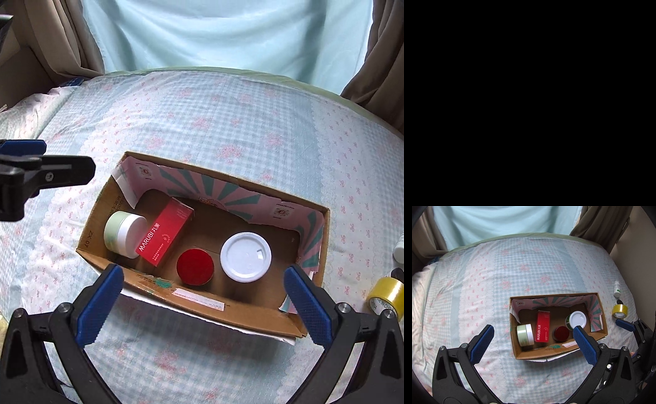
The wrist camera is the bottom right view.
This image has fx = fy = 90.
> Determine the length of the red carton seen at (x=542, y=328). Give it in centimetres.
Around 10.4 cm, longest side.
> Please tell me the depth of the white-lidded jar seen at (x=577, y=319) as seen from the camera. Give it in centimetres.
30.2 cm from the camera.
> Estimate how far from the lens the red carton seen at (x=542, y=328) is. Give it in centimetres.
29.3 cm.
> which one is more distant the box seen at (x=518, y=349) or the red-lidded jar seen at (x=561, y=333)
I think the red-lidded jar.
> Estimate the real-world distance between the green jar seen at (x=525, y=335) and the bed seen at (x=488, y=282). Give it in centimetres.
My estimate is 28.5 cm.
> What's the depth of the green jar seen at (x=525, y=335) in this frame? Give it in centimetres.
Estimated at 25.5 cm.
